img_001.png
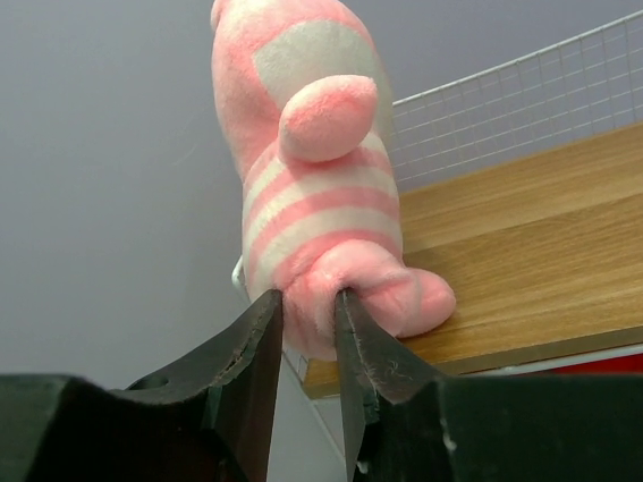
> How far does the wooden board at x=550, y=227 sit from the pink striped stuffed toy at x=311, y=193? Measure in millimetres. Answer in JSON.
{"answer_mm": 150}
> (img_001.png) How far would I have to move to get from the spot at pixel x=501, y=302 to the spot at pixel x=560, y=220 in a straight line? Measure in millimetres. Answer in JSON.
{"answer_mm": 71}
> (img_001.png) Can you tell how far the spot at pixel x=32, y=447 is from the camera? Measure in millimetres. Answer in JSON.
{"answer_mm": 32}
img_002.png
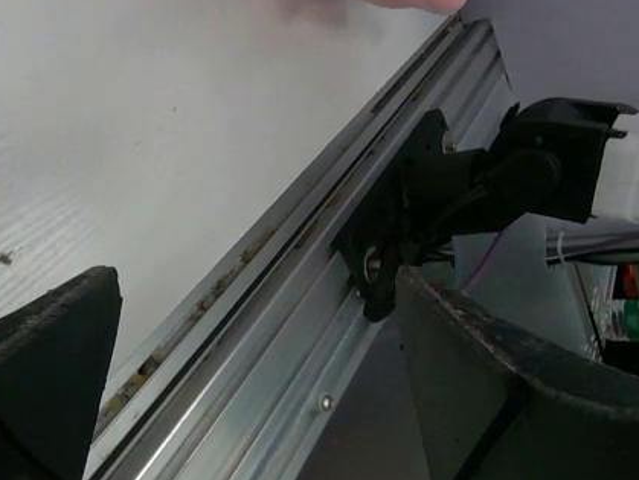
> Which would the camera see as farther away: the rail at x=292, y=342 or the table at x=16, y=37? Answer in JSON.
{"answer": "rail"}
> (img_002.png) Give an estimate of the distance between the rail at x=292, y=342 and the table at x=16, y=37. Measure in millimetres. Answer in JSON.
{"answer_mm": 216}
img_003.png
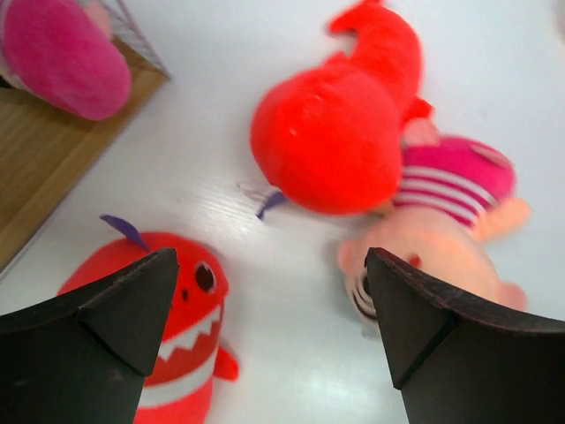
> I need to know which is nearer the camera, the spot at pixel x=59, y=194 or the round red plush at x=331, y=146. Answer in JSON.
{"answer": "round red plush at x=331, y=146"}
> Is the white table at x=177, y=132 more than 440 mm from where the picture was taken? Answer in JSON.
{"answer": false}
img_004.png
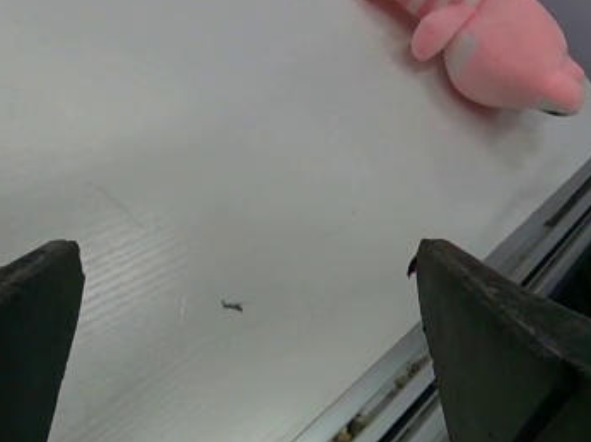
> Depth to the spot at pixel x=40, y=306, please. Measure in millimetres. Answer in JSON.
{"answer_mm": 128}
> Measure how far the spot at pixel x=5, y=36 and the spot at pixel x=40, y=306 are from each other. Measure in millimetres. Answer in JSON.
{"answer_mm": 261}
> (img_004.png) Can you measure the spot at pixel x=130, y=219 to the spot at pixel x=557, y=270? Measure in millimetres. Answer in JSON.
{"answer_mm": 332}
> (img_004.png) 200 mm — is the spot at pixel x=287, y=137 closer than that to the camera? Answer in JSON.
{"answer": false}
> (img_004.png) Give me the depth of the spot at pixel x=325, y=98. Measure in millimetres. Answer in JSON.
{"answer_mm": 457}
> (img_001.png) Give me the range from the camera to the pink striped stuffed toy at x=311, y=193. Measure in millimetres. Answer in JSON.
{"answer_mm": 163}
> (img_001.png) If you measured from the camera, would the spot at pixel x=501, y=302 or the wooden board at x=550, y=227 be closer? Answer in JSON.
{"answer": "spot at pixel x=501, y=302"}
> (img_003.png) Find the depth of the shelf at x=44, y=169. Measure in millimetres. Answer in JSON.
{"answer_mm": 308}
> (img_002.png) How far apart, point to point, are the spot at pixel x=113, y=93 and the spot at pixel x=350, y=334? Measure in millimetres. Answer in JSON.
{"answer_mm": 220}
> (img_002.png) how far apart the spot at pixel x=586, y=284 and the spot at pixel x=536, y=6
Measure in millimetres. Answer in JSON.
{"answer_mm": 465}
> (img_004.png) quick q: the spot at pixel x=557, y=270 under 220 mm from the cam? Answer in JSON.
{"answer": false}
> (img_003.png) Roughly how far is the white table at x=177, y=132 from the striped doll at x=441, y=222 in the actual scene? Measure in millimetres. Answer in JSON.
{"answer_mm": 242}
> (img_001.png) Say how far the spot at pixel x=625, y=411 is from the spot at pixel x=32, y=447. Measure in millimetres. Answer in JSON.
{"answer_mm": 43}
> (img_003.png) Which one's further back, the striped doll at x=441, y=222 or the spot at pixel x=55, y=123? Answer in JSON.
{"answer": "spot at pixel x=55, y=123"}
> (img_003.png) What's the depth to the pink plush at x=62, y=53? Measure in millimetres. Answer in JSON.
{"answer_mm": 211}
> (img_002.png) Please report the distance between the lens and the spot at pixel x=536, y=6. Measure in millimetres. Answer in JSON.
{"answer_mm": 625}
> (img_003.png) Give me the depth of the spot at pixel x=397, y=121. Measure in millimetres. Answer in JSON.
{"answer_mm": 261}
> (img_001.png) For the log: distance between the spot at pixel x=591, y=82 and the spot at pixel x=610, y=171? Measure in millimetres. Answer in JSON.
{"answer_mm": 79}
